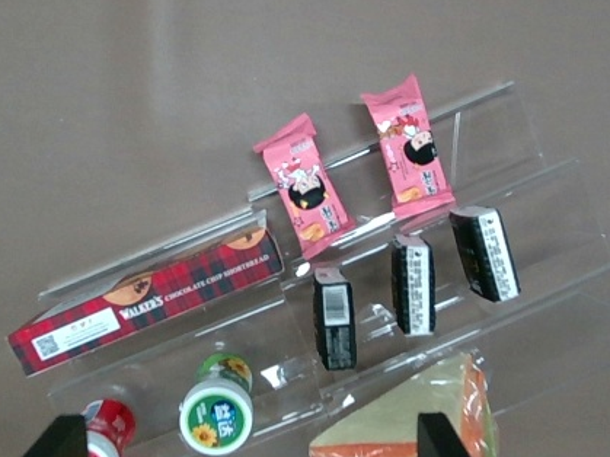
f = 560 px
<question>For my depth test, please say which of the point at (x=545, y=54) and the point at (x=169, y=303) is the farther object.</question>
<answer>The point at (x=545, y=54).</answer>
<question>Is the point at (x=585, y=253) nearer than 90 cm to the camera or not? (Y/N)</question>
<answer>Y.</answer>
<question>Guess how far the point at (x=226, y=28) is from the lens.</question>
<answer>~55.8 cm.</answer>
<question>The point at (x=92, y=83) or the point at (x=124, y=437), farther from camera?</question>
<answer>The point at (x=92, y=83).</answer>
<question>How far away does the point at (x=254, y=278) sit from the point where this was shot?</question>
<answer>~47.2 cm.</answer>
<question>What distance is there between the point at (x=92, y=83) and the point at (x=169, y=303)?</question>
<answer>~24.6 cm.</answer>
